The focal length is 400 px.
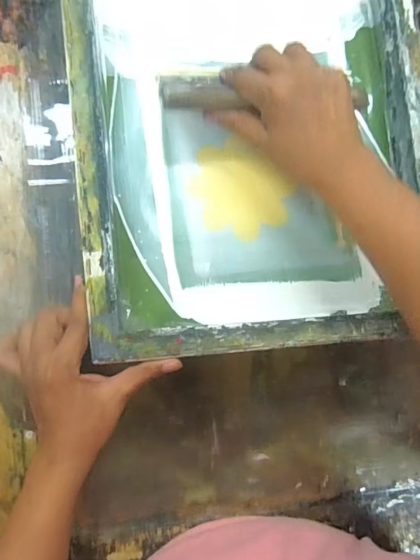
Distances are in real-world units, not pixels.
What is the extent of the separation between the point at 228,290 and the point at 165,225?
9.2cm

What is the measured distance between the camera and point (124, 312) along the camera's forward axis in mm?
381

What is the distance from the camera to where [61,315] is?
34.4 cm

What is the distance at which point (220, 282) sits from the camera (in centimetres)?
40.3

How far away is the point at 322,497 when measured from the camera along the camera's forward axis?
1.302ft

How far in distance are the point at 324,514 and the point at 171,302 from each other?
26.9 cm

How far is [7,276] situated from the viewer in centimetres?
39.0

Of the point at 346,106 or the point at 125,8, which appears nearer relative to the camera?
the point at 346,106

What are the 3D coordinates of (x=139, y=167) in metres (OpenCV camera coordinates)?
(-0.071, -0.113, 0.409)

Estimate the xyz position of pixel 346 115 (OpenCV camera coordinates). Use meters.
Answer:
(0.120, -0.143, 0.355)

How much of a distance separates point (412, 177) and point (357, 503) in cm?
33.9

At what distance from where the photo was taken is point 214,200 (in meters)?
0.409

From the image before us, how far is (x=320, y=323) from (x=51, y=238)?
27.6cm

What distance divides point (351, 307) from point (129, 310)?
0.754 feet

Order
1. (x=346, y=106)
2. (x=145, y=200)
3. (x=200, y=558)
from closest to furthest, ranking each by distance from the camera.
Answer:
(x=200, y=558)
(x=346, y=106)
(x=145, y=200)

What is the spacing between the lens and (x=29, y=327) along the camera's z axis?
1.135 feet

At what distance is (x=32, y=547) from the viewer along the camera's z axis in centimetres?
31.0

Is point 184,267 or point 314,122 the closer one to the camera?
point 314,122

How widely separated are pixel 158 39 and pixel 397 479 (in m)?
0.530

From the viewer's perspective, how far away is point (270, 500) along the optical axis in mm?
395

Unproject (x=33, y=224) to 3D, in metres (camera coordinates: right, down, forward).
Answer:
(-0.176, -0.055, 0.399)

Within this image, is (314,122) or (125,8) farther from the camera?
(125,8)

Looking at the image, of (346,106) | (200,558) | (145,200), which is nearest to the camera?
(200,558)
